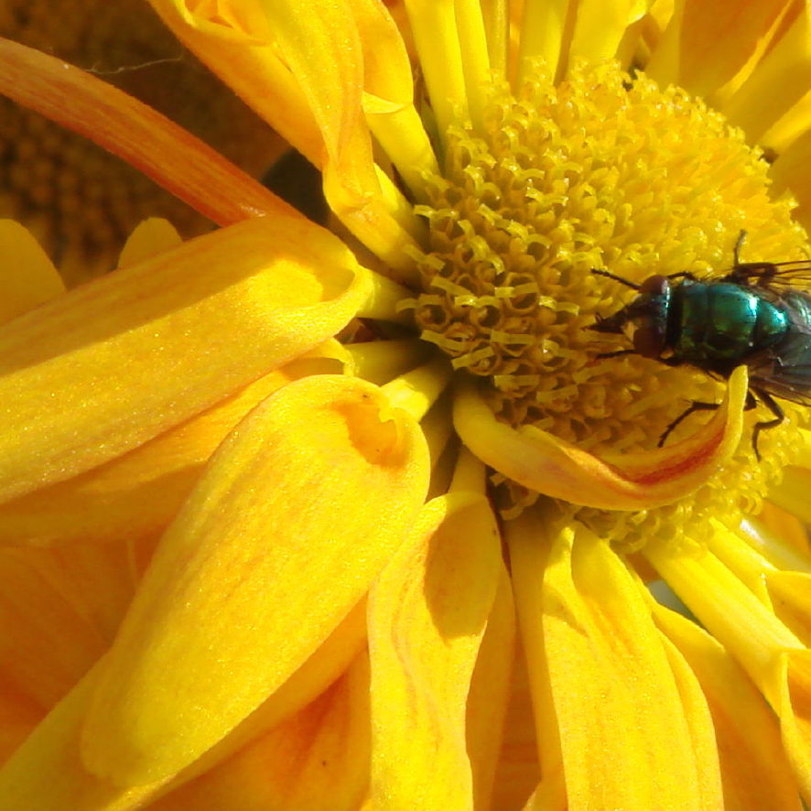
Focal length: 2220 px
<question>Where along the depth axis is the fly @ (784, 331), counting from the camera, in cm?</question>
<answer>About 7.5 centimeters</answer>
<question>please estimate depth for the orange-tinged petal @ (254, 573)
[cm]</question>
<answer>About 5.6 centimeters</answer>
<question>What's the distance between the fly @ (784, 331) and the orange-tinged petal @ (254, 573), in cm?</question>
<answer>About 2.5 centimeters</answer>
